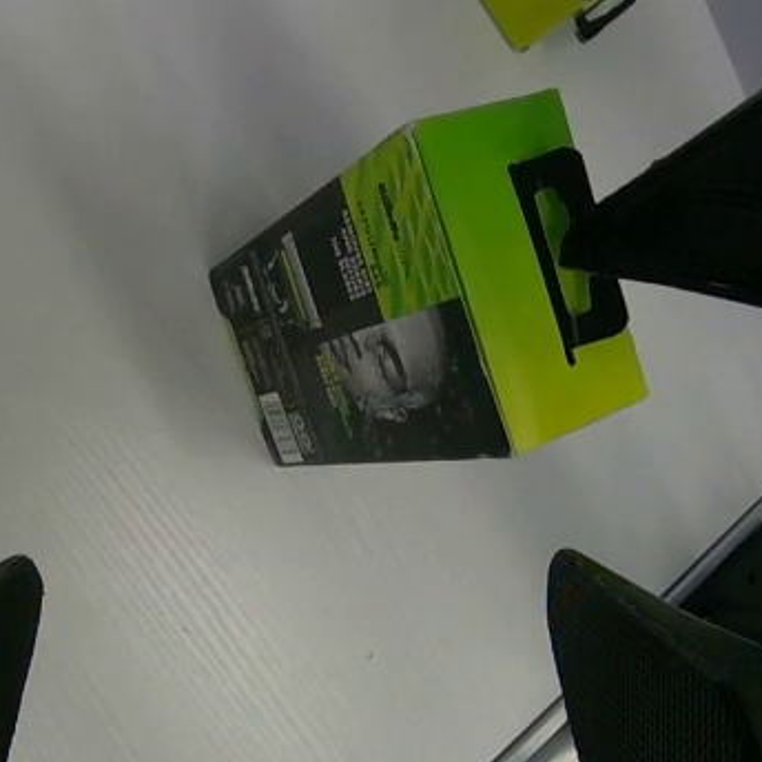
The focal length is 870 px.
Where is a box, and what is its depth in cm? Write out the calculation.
Position in the image: (410, 326)
Endpoints: (374, 151), (466, 456)
Apparent size = sqrt((466 - 374)**2 + (456 - 151)**2) = 319 px
Real size ~ 9.3 cm
Depth = focal length * real size / apparent size = 870 * 9.3 / 319 = 25.4 cm
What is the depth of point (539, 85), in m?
0.481
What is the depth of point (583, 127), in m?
0.494
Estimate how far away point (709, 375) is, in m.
0.532
